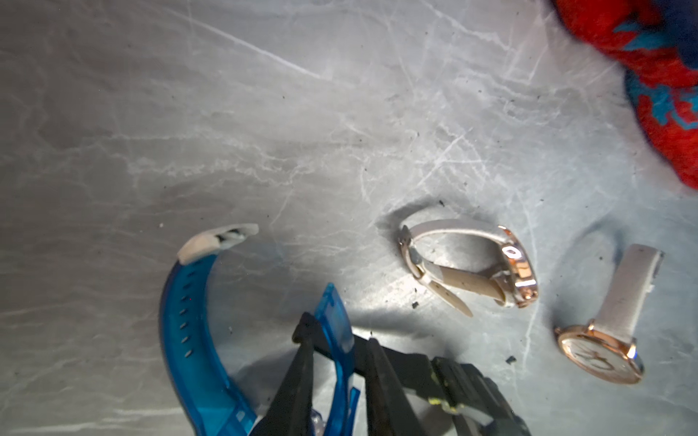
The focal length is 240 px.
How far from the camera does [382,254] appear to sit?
0.12 metres

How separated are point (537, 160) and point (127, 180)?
19.3cm

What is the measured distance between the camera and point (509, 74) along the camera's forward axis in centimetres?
12.1

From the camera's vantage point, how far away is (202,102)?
0.10 metres

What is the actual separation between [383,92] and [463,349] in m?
0.13

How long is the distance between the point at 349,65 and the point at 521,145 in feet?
0.31

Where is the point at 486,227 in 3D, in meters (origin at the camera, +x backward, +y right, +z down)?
(-0.106, 0.063, 0.005)

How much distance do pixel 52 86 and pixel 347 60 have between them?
116 mm

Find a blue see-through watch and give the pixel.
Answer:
[189, 331]

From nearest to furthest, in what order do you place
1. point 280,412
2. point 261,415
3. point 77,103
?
point 280,412 → point 77,103 → point 261,415

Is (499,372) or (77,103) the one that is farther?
(499,372)

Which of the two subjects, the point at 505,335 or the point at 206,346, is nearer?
the point at 206,346

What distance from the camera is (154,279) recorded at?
0.11m

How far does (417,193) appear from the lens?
4.72 inches

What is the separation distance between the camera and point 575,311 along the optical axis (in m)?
0.14

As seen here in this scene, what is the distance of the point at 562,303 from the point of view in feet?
0.46

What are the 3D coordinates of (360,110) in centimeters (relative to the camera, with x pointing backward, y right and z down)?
(-11.2, 0.9, -4.4)

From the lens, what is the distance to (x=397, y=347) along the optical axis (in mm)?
127
